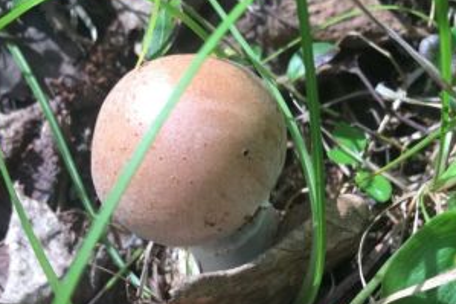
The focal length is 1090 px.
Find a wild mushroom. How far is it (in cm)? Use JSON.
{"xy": [194, 159], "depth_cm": 27.0}
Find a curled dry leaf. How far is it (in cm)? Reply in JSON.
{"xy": [269, 277], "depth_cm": 29.9}
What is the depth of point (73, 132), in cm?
37.1
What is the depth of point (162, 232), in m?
0.280
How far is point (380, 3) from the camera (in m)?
0.371
